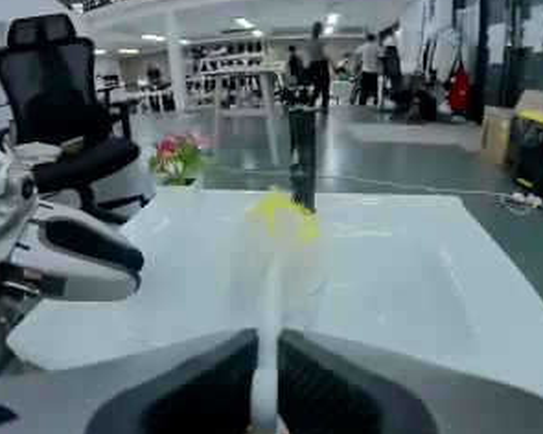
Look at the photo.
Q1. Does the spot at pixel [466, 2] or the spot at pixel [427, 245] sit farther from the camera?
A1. the spot at pixel [466, 2]

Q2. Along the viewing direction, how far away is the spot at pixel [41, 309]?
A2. 0.27 m

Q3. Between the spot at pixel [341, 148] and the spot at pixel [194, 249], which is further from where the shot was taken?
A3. the spot at pixel [341, 148]

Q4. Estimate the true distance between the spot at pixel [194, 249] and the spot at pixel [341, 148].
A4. 2.52 m

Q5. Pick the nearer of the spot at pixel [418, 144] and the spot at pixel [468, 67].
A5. the spot at pixel [418, 144]

